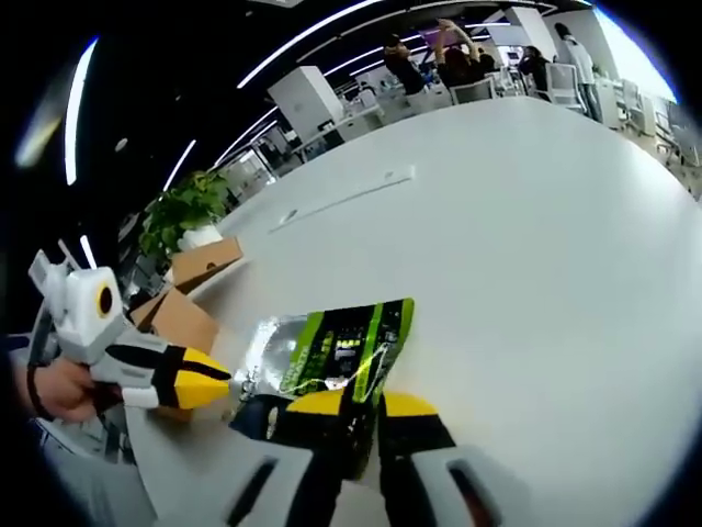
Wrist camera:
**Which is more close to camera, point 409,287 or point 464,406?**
point 464,406

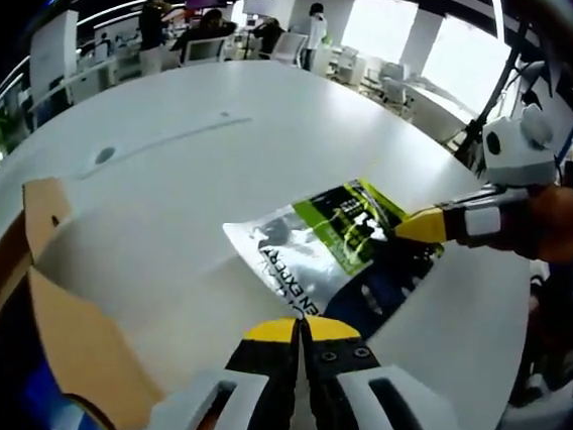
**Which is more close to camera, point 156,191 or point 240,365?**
point 240,365

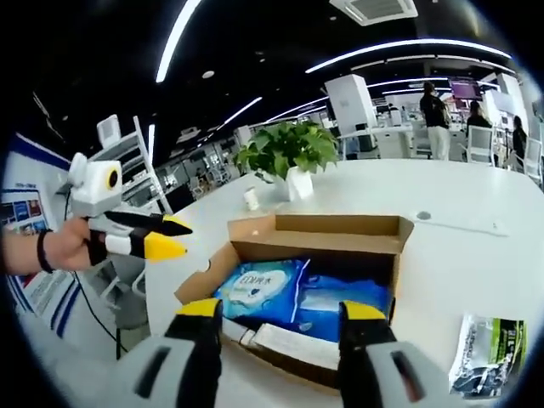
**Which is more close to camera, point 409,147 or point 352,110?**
point 409,147

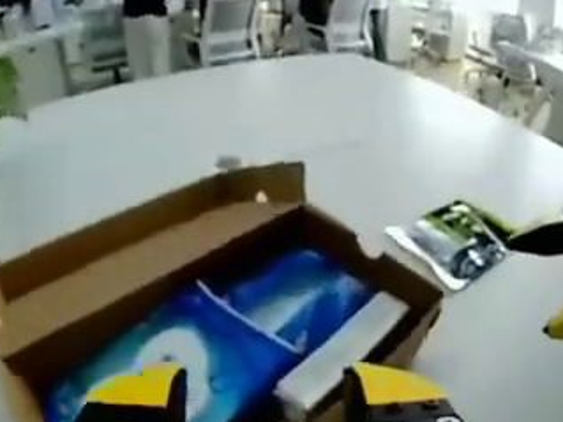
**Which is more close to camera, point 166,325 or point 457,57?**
point 166,325

